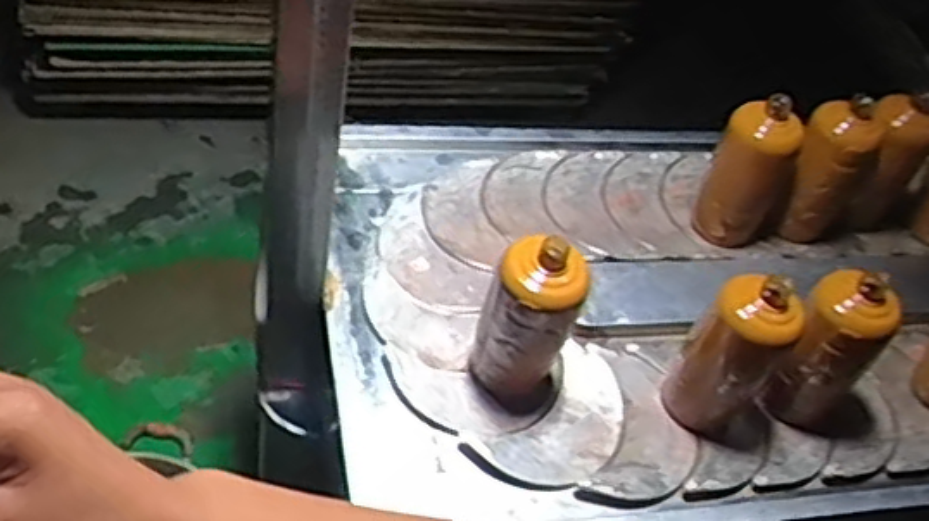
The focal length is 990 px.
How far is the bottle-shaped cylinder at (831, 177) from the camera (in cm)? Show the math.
Edges: (855, 95), (812, 242)
Physical size ~ 18.0 cm
Size in pixels = sqrt((855 - 812)**2 + (242 - 95)**2) = 153 px
Depth = focal length * physical size / size in pixels = 990 * 18.0 / 153 = 116.5 cm
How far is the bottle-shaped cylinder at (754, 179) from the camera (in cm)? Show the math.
Edges: (779, 92), (720, 247)
Physical size ~ 19.0 cm
Size in pixels = sqrt((779 - 720)**2 + (247 - 92)**2) = 166 px
Depth = focal length * physical size / size in pixels = 990 * 19.0 / 166 = 113.3 cm
